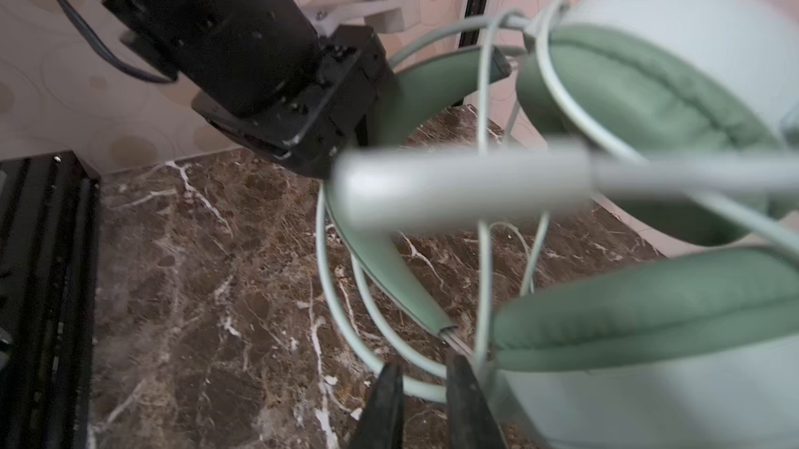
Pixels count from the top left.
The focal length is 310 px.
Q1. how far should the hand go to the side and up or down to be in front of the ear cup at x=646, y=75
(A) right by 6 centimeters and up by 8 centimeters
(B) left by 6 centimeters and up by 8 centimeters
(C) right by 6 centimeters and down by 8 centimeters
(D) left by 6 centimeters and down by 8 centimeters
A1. A

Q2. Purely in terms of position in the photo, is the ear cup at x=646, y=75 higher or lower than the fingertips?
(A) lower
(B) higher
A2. B

